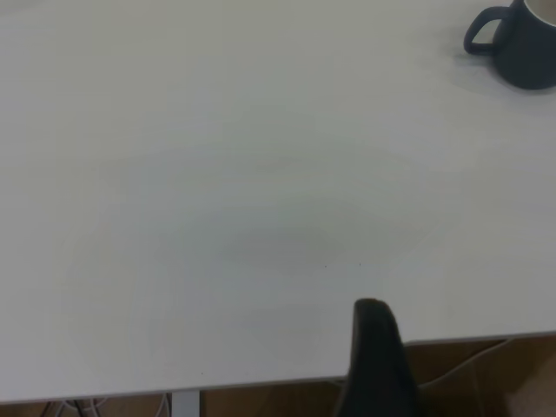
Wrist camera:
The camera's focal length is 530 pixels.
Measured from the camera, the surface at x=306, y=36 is 61.2cm away.
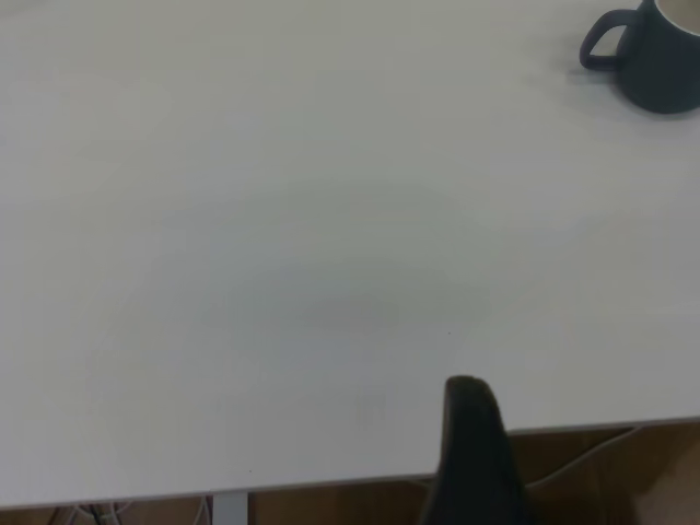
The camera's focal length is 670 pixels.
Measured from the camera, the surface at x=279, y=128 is 57.4cm away.
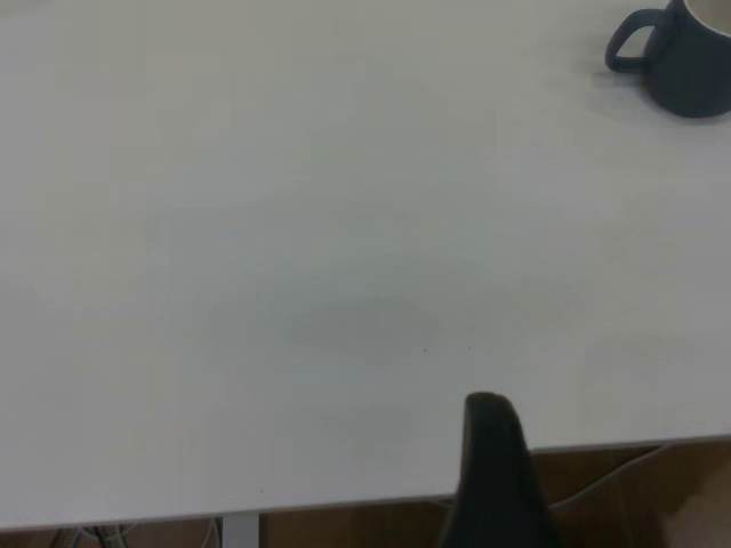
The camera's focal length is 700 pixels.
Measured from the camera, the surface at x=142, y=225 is 53.8cm away.
